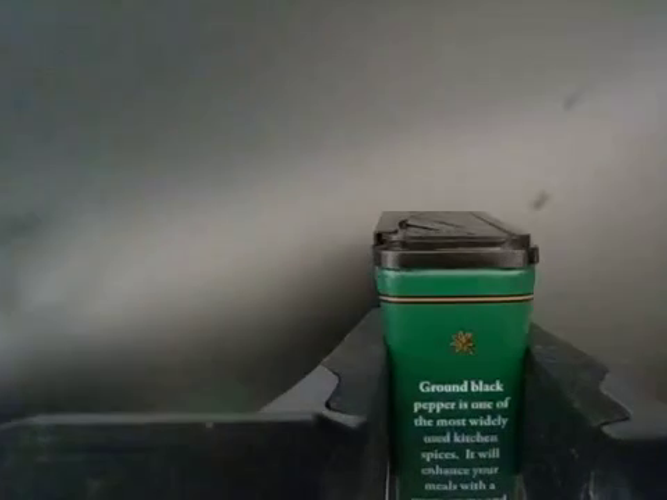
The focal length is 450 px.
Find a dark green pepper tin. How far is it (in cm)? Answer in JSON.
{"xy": [455, 259], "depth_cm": 7.4}
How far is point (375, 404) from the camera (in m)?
0.064
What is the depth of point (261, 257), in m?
0.169
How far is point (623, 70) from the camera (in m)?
0.203
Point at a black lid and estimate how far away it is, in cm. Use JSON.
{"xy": [424, 240], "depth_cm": 7.5}
